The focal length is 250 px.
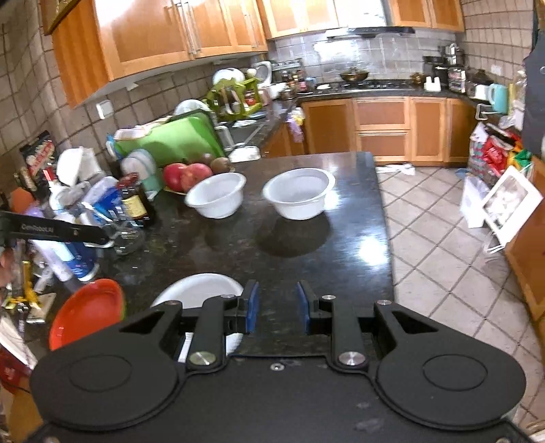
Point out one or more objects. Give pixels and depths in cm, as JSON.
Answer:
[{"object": "white round plate", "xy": [197, 290], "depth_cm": 33.8}, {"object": "orange-red plate", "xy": [87, 312], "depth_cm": 37.3}]

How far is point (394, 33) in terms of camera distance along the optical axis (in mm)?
2103

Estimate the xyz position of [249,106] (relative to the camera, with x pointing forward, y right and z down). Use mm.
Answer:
(2106, -275, -1062)

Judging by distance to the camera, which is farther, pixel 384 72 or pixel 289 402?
pixel 384 72

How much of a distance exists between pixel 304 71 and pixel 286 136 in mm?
1389

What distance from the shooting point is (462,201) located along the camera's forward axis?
1.773 m

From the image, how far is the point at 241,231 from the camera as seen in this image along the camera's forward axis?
19.43 inches

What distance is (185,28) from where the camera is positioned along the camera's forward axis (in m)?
1.003

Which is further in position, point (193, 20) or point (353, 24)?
point (353, 24)

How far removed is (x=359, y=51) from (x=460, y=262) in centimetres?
251.8

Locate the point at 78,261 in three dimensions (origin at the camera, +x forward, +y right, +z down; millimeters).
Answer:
(435, -456, 81)

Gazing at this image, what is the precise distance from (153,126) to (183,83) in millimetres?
1146

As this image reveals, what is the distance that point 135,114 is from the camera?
1201mm

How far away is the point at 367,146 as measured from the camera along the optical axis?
2.564 metres

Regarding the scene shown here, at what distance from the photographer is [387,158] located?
8.472 ft

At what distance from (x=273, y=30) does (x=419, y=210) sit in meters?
2.387

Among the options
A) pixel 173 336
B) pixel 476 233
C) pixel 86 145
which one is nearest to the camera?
pixel 173 336

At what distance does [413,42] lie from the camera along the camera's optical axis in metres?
2.098
